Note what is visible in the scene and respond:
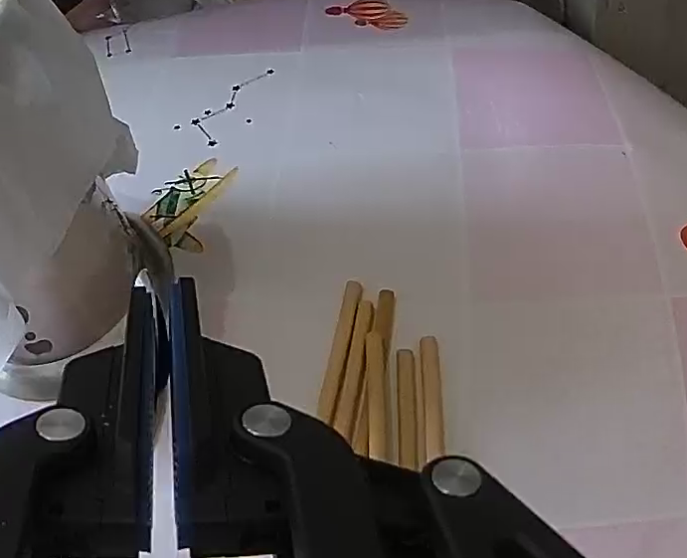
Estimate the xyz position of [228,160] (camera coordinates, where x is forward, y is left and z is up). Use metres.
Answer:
(0.344, 0.066, 0.068)

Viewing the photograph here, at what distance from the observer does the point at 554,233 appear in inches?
11.41

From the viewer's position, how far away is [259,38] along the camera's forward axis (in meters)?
0.41

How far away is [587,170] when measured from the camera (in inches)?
12.19

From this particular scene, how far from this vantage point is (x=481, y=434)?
23.8 centimetres

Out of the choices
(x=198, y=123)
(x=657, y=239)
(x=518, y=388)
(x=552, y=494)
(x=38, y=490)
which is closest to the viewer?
(x=38, y=490)

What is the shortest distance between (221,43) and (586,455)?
14.10 inches

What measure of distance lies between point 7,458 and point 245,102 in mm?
337

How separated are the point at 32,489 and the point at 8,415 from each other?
0.23 m

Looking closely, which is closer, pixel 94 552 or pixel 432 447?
pixel 94 552

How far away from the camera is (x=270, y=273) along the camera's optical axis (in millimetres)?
294

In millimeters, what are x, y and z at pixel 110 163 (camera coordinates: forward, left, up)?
(254, 103, 51)

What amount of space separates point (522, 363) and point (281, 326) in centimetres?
10.9

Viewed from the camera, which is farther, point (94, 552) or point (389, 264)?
point (389, 264)

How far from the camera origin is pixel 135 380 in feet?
0.30

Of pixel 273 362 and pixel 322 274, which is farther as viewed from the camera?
pixel 322 274

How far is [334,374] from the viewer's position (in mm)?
254

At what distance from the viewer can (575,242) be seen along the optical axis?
0.29 m

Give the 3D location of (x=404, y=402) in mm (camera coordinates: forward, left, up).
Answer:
(241, -26, -49)

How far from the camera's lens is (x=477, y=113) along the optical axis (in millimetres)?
345

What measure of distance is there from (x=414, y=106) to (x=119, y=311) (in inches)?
8.07

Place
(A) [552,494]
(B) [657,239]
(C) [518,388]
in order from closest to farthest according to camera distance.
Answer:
(A) [552,494] → (C) [518,388] → (B) [657,239]

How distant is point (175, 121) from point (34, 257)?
203 mm
